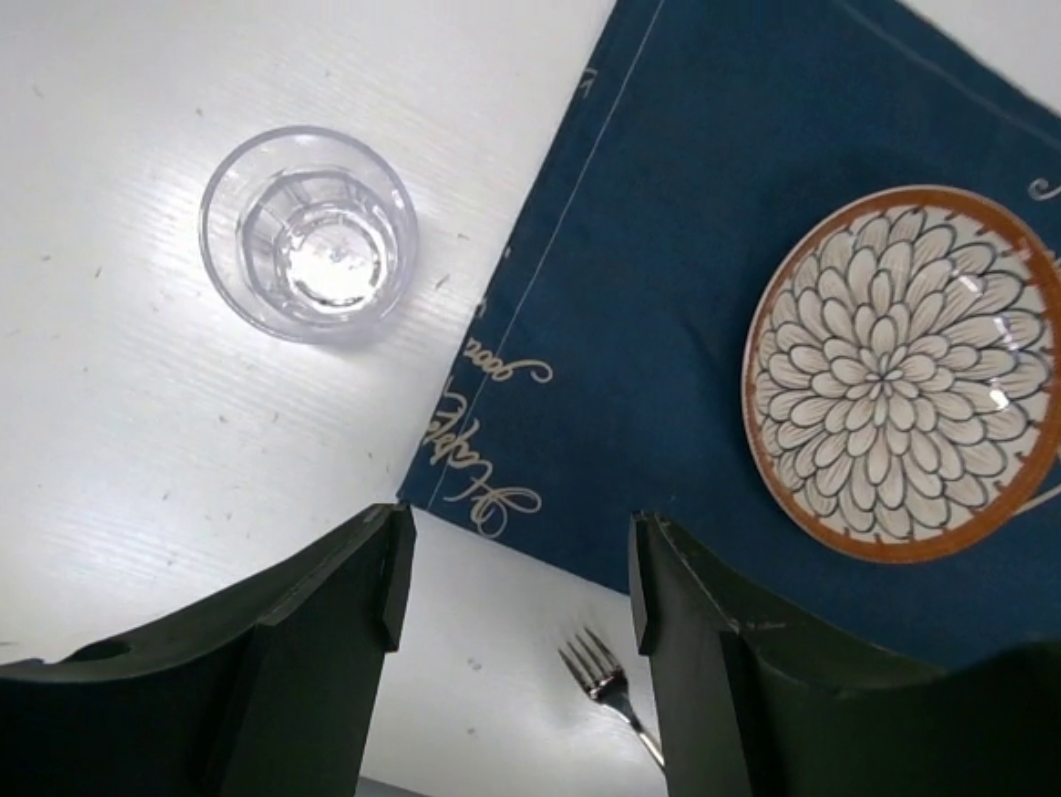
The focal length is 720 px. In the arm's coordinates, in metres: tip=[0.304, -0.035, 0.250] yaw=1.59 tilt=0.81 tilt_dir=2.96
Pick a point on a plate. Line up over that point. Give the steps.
Plate: pixel (912, 356)
Where the gripper would land: (446, 432)
Gap right in the picture ≈ 0.273 m
Gap up in the picture ≈ 0.044 m
Picture right, in the arm's axes = (cos(yaw), sin(yaw)) = (cos(1.59), sin(1.59)) = (-0.019, 1.000)
Picture up, in the arm's axes = (-sin(yaw), cos(yaw)) = (-1.000, -0.019)
Move = gap right × picture right + gap up × picture up = 0.273 × (-0.019, 1.000) + 0.044 × (-1.000, -0.019) = (-0.049, 0.272) m
New position = tip + move = (0.304, -0.035) + (-0.049, 0.272) = (0.255, 0.237) m
Distance to move = √((-0.049)² + 0.272²) = 0.276 m
Already lined up (within 0.02 m)? 0.276 ≥ 0.02, so no
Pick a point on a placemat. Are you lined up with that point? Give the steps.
Placemat: pixel (724, 123)
Where the gripper would land: (446, 432)
Gap right in the picture ≈ 0.151 m
Gap up in the picture ≈ 0.169 m
Picture right, in the arm's axes = (cos(yaw), sin(yaw)) = (cos(1.59), sin(1.59)) = (-0.019, 1.000)
Picture up, in the arm's axes = (-sin(yaw), cos(yaw)) = (-1.000, -0.019)
Move = gap right × picture right + gap up × picture up = 0.151 × (-0.019, 1.000) + 0.169 × (-1.000, -0.019) = (-0.172, 0.148) m
New position = tip + move = (0.304, -0.035) + (-0.172, 0.148) = (0.132, 0.113) m
Distance to move = √((-0.172)² + 0.148²) = 0.227 m
Lined up (within 0.02 m)? 0.227 ≥ 0.02, so no
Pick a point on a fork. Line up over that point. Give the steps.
Fork: pixel (587, 657)
Where the gripper would land: (446, 432)
Gap right in the picture ≈ 0.081 m
Gap up in the picture ≈ -0.134 m
Picture right, in the arm's axes = (cos(yaw), sin(yaw)) = (cos(1.59), sin(1.59)) = (-0.019, 1.000)
Picture up, in the arm's axes = (-sin(yaw), cos(yaw)) = (-1.000, -0.019)
Move = gap right × picture right + gap up × picture up = 0.081 × (-0.019, 1.000) + (-0.134) × (-1.000, -0.019) = (0.132, 0.084) m
New position = tip + move = (0.304, -0.035) + (0.132, 0.084) = (0.436, 0.049) m
Distance to move = √(0.132² + 0.084²) = 0.156 m
Already lined up (within 0.02 m)? 0.156 ≥ 0.02, so no
